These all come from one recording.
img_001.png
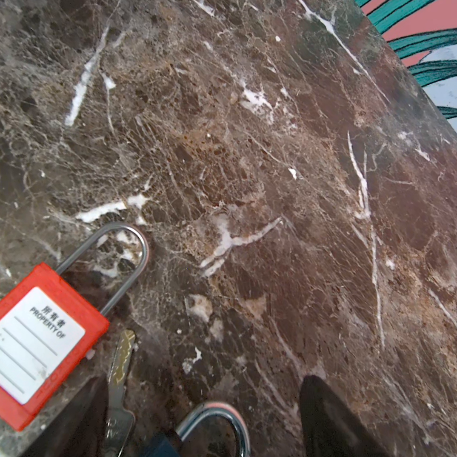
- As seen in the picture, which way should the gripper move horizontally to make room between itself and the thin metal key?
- Right.
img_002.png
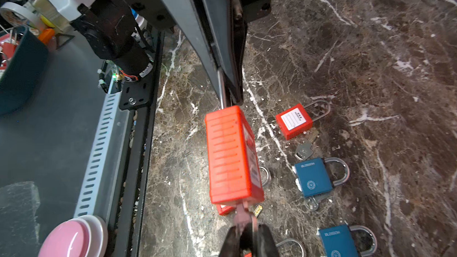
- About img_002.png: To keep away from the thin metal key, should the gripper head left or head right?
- Left.
